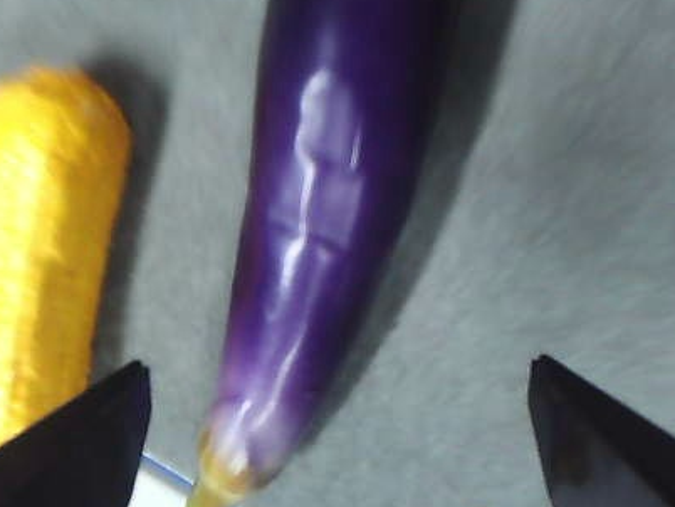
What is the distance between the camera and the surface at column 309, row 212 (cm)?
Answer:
18.2
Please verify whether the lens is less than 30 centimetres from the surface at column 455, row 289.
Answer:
Yes
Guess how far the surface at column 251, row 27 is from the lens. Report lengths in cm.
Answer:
22.1
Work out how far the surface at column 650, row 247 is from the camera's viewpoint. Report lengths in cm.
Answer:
19.3
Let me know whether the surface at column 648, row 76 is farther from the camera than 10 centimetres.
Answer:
Yes
